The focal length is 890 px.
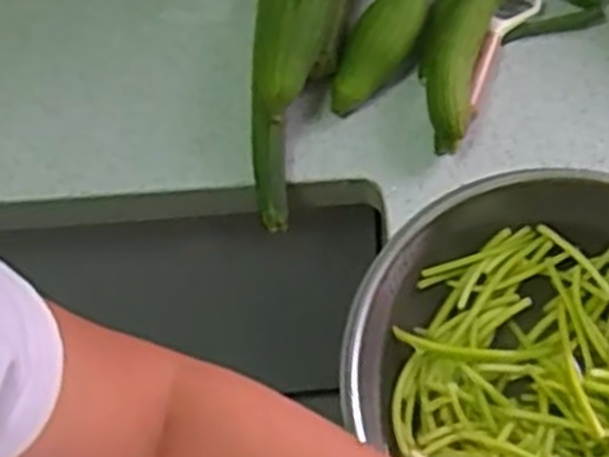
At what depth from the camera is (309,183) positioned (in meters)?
0.70

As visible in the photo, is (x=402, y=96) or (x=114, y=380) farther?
(x=402, y=96)

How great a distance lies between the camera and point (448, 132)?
66.2 centimetres

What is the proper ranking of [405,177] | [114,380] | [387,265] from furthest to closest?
[405,177], [387,265], [114,380]

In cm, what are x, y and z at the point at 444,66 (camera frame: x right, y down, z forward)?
(10.9, -12.6, 67.6)

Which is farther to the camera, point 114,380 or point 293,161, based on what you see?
point 293,161

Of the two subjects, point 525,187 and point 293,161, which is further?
point 293,161

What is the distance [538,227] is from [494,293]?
52 millimetres

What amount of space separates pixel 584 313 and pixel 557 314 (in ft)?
0.06

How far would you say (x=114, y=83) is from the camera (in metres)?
0.76

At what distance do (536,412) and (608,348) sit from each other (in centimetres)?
6.6

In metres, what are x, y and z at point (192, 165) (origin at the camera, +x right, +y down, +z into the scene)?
(-0.087, -0.051, 0.711)

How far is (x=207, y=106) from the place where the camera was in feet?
2.42

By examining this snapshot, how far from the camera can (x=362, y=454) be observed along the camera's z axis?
39.1 centimetres

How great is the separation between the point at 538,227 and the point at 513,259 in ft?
0.09

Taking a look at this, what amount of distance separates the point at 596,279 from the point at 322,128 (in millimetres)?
257

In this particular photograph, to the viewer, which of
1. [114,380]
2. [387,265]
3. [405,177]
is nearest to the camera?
[114,380]

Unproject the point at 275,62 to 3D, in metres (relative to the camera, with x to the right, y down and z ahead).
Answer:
(-0.021, -0.124, 0.655)

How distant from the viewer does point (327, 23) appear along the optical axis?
70.3 centimetres

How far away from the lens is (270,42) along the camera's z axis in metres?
0.67

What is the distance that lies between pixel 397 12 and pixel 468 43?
62 millimetres

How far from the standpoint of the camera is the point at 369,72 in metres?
0.70

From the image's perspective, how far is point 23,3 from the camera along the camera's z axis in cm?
82.0
